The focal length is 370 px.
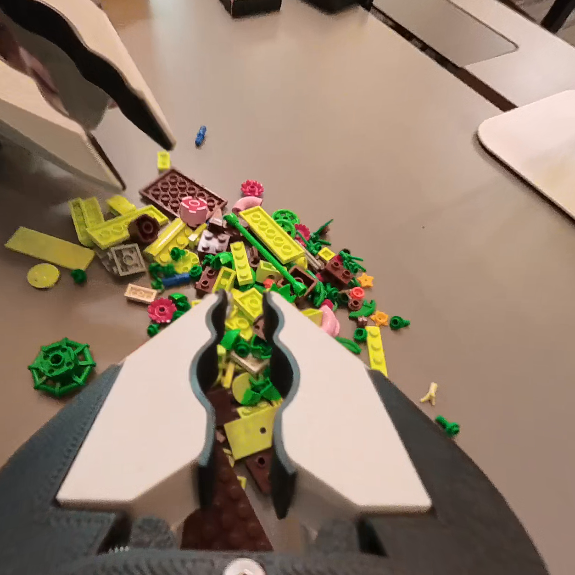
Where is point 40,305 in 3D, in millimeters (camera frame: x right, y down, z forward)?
(-133, 10, 184)

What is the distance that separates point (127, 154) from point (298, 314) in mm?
210

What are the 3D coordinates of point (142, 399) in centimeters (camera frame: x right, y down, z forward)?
(-3.3, 2.6, 7.9)

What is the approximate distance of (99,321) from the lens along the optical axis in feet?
0.607

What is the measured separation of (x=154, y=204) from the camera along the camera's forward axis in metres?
0.234

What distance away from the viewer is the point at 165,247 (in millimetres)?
212

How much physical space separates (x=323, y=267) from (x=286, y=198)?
6.7cm

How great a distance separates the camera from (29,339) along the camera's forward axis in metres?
0.172

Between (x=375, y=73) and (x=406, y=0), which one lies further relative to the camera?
(x=406, y=0)

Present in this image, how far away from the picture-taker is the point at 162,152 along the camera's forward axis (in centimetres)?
25.9

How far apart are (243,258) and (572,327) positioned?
0.663ft

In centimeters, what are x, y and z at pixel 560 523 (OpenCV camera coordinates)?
(12.3, 10.9, 17.3)

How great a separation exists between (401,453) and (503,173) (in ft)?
1.016

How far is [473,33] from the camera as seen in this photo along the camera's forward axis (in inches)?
17.86

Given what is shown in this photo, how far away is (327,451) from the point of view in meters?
0.071

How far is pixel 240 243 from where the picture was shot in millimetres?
221

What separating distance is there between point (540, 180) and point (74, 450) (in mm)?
357

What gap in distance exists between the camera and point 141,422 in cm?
7.3

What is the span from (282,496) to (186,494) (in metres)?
0.021
